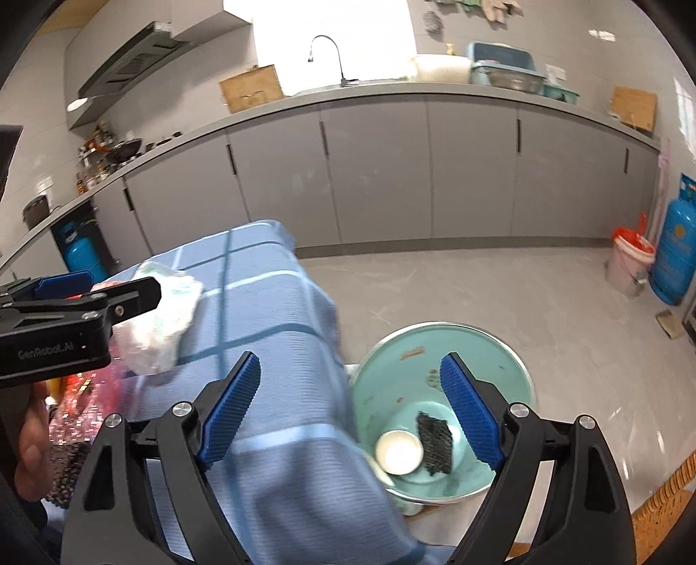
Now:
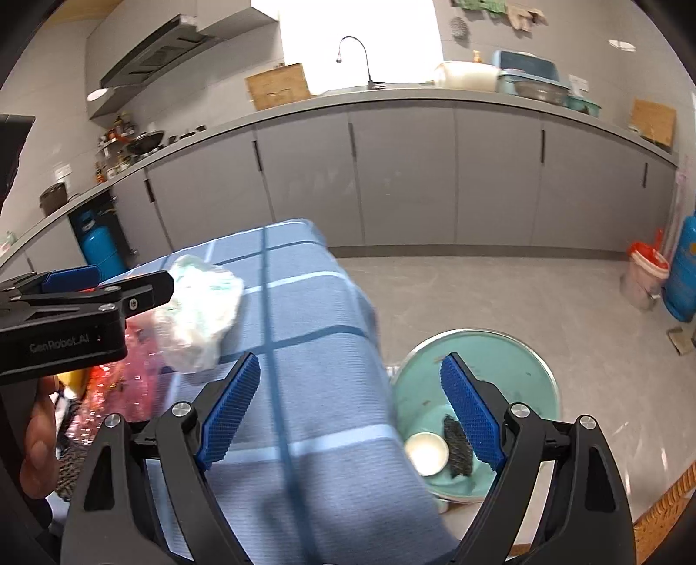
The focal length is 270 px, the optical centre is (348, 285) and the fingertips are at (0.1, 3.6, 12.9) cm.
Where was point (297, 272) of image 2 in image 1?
[255, 272]
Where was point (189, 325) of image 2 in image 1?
[147, 329]
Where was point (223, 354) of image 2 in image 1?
[181, 356]
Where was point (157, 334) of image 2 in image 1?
[118, 339]
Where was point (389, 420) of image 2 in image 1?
[331, 419]
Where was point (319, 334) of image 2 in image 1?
[267, 332]
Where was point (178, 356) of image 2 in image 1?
[138, 359]
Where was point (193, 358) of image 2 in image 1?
[151, 360]
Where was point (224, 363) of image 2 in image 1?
[182, 365]
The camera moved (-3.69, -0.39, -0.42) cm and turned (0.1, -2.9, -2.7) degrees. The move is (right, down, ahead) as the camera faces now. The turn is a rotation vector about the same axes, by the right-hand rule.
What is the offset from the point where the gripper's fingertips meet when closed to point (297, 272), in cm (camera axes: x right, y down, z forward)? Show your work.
In image 1: (255, 272)
Lens distortion: too large to triangulate
Estimated depth ≈ 34.2 cm
Right of the camera ≈ -6.6 cm
Down from the camera ≈ -1.8 cm
From the fingertips = (right, down, depth) − fingertips = (-6.6, -1.8, 34.2) − (0.1, 3.6, 12.9) = (-6.7, -5.4, 21.3) cm
Would the fingertips close on that exact spot? no
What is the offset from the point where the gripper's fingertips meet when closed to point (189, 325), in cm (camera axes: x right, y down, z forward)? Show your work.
In image 1: (147, 329)
Lens distortion: too large to triangulate
Estimated depth ≈ 20.8 cm
Right of the camera ≈ -14.2 cm
Down from the camera ≈ 3.6 cm
From the fingertips = (right, down, depth) − fingertips = (-14.2, 3.6, 20.8) − (0.1, 3.6, 12.9) = (-14.3, 0.0, 7.9) cm
Would the fingertips close on that exact spot? no
